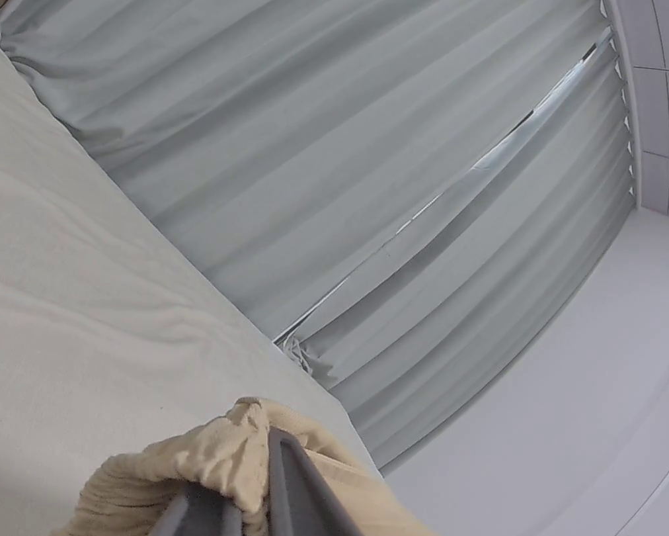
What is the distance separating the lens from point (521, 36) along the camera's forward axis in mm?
1297

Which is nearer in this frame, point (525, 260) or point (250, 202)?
point (250, 202)

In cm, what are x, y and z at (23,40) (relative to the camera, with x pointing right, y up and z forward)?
(-76.8, 60.4, 53.7)

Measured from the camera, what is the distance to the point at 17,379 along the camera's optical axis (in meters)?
0.186

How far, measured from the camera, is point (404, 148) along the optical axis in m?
1.208

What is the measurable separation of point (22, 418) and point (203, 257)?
3.050 feet

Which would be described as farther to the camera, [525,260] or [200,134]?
[525,260]

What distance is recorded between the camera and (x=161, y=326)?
1.660ft

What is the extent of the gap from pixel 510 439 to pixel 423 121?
1867mm

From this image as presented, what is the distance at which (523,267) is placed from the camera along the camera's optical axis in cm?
180.7

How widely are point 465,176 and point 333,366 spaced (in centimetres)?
97.2

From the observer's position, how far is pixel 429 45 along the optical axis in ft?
3.576

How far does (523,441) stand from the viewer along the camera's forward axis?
1.900 metres

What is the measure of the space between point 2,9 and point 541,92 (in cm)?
201.5

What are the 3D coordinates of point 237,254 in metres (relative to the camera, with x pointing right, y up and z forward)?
(-0.320, 0.045, 1.112)

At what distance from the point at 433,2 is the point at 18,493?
1475mm

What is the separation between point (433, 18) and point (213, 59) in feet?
2.579

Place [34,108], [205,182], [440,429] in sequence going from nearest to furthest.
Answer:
[34,108]
[205,182]
[440,429]

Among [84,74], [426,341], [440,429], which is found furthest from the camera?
[440,429]

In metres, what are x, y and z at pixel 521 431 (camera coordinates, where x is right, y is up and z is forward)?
(1.177, -0.971, 1.930)

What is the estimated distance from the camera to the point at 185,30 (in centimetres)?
75.5

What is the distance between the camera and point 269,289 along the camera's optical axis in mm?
1222
